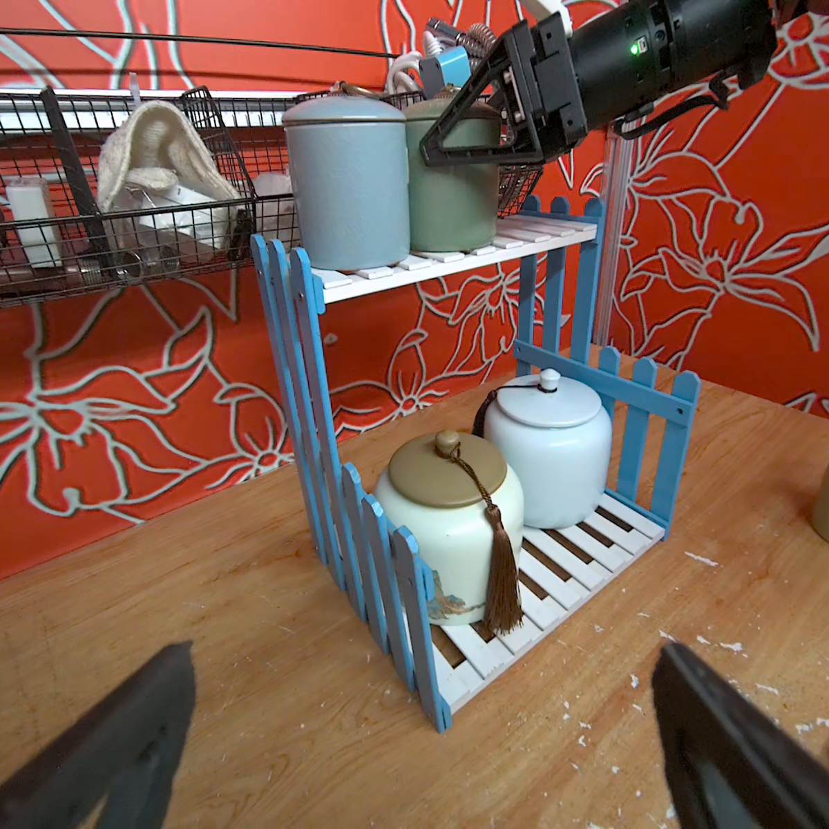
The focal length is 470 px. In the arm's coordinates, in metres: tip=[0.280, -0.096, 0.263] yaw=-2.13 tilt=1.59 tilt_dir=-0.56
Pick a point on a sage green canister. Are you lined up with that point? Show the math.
Sage green canister: pixel (445, 202)
Going straight down, the gripper lands: below the picture
Offset right in the picture ~ 0.025 m
Offset up in the picture ~ 0.287 m
Picture right, in the arm's axes = (cos(yaw), sin(yaw)) = (cos(-2.13), sin(-2.13)) = (-0.531, -0.848)
Picture up, in the arm's axes = (-sin(yaw), cos(yaw)) = (0.848, -0.531)
Move = offset right * picture right + offset up * picture up = 0.025 * (-0.531, -0.848) + 0.287 * (0.848, -0.531) = (0.230, -0.174) m
New position = tip + move = (0.280, -0.096) + (0.230, -0.174) = (0.510, -0.270) m
Length of the move = sqrt(0.230**2 + (-0.174)**2) = 0.288 m
Lined up (within 0.02 m)? 0.288 >= 0.02, so no
